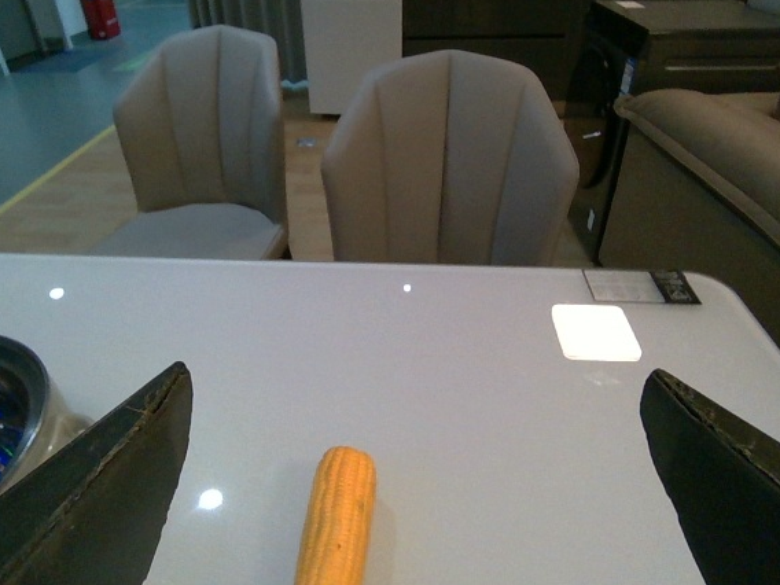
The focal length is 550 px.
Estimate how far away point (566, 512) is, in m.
0.463
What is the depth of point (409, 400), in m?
0.575
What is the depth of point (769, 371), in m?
0.610
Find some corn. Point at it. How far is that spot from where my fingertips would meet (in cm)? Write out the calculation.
Where the fingertips would meet: at (414, 385), depth: about 10.0 cm
Corn: at (338, 514), depth: about 39.6 cm
Forward = object depth - fingertip depth = 39.6 - 10.0 = 29.6 cm
Right of the fingertips: about -3.2 cm
Down from the fingertips: about 16.0 cm
Total distance = sqrt(forward^2 + right^2 + down^2) = sqrt(29.6^2 + (-3.2)^2 + 16.0^2) = 33.8 cm
